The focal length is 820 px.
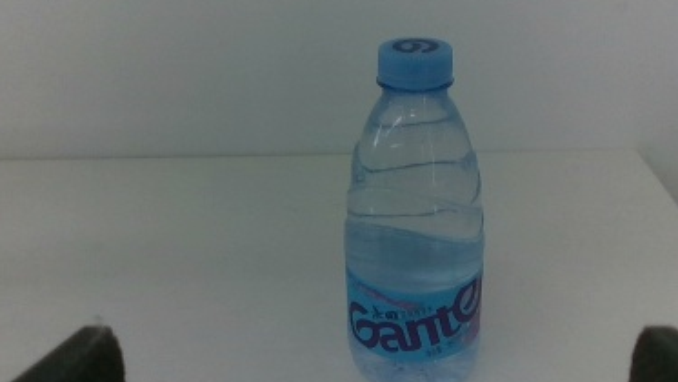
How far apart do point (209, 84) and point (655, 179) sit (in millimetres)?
342

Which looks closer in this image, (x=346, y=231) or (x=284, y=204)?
(x=346, y=231)

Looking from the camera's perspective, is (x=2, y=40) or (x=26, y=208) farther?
(x=2, y=40)

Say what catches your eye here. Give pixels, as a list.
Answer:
- water bottle (415, 221)

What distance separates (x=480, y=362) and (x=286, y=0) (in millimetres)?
314

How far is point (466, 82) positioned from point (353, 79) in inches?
3.41

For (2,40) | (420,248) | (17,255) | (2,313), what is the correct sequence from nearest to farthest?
(420,248)
(2,313)
(17,255)
(2,40)

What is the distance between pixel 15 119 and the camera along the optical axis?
647mm

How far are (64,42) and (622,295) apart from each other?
432mm

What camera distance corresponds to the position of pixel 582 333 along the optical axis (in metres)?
0.438

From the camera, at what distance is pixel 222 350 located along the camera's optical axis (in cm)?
42.8

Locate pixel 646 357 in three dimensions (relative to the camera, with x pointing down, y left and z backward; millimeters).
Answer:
(22, -41, -112)

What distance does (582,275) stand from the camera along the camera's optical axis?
492 millimetres

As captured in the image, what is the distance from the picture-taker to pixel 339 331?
44.3cm

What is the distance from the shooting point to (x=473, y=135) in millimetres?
653

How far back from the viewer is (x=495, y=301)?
1.532 ft

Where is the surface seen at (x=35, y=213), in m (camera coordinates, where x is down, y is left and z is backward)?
(0.016, 0.213, -0.574)

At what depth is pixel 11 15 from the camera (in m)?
0.609
